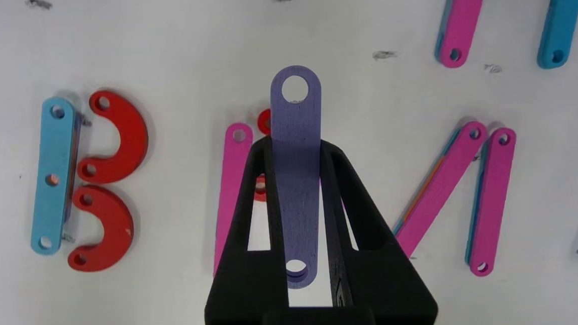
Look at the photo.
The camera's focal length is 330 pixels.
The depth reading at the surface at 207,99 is 9.2 inches.
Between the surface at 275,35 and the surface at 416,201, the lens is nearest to the surface at 275,35.
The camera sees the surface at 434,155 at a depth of 10.5 inches.
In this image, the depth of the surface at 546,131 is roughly 10.9 inches.
